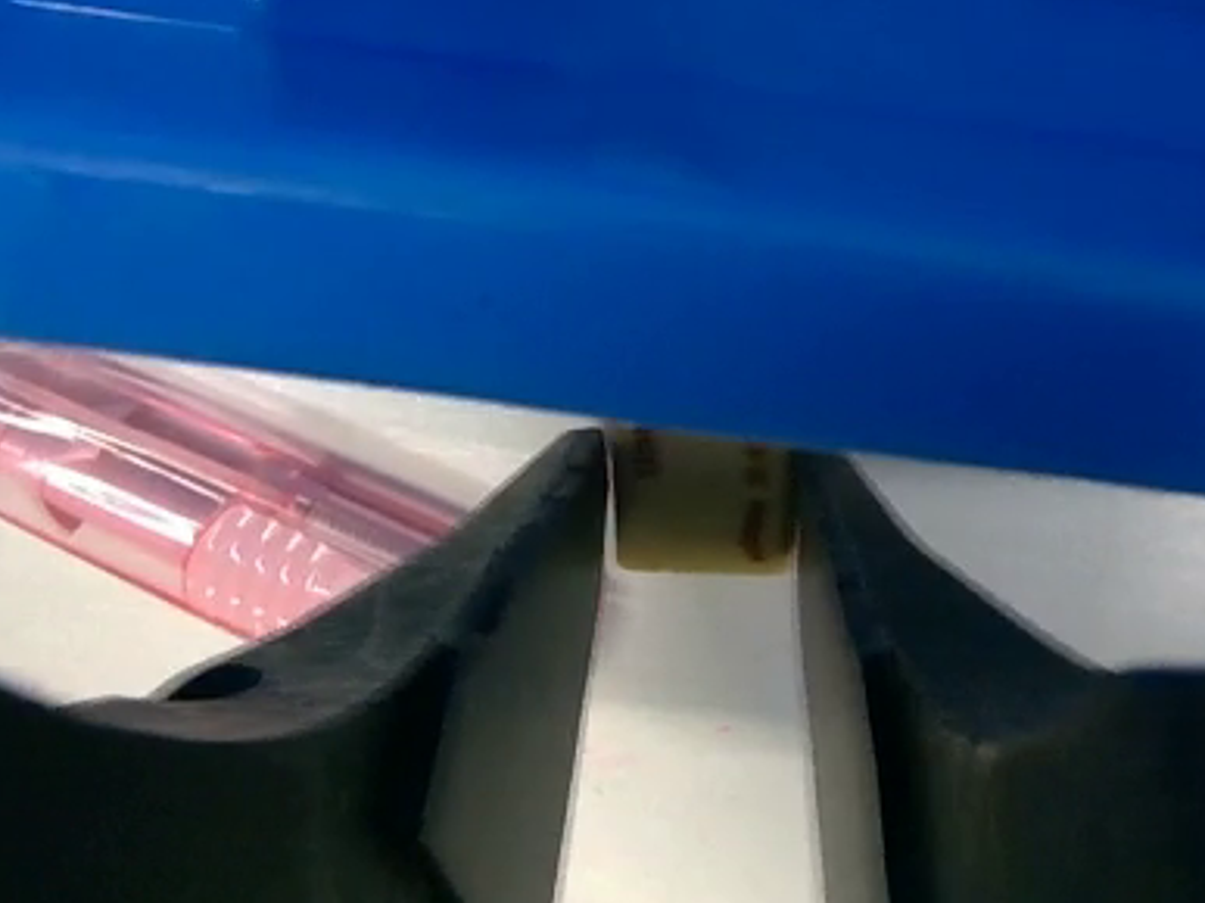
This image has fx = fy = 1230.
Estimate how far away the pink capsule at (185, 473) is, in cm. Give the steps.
Physical size ≈ 2.7 cm
Edges: (137, 585), (219, 396)
Apparent size = √((219 - 137)² + (585 - 396)²) = 206 px
Depth = focal length × physical size / apparent size = 1230 × 2.7 / 206 = 16.1 cm
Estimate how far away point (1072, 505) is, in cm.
15.5
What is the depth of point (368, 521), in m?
0.151
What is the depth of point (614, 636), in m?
0.166
